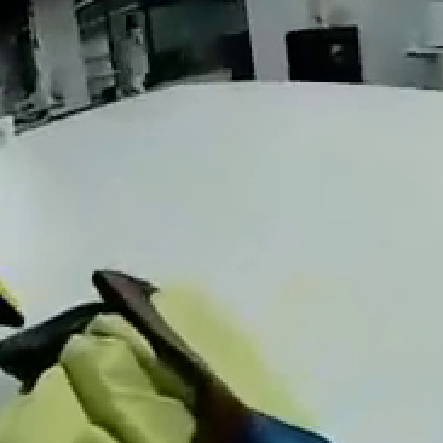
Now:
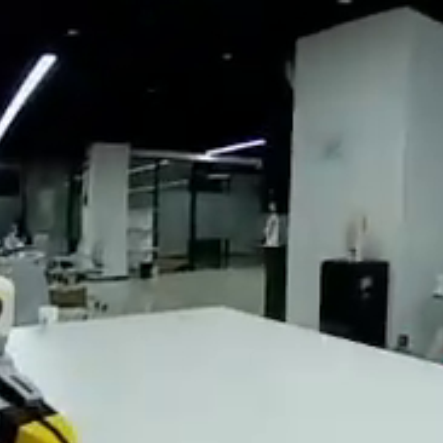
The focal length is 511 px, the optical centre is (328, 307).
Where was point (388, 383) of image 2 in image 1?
[366, 107]
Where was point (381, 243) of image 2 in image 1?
[346, 9]
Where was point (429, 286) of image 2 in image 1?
[402, 47]
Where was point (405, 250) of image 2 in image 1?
[373, 14]
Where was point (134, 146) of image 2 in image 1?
out of view
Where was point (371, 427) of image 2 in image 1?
[352, 134]
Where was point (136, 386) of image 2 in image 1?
[96, 152]
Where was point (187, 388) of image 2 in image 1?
[150, 141]
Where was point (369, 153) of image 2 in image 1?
out of view
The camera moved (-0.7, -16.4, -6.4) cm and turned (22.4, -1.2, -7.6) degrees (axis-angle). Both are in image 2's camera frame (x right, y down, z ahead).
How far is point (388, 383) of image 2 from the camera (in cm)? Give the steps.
In image 1: (366, 107)
Lens distortion: too large to triangulate
Depth by eye ≈ 115.9 cm
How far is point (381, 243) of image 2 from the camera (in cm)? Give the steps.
In image 1: (346, 9)
Lens distortion: too large to triangulate
Depth by eye ≈ 296.7 cm
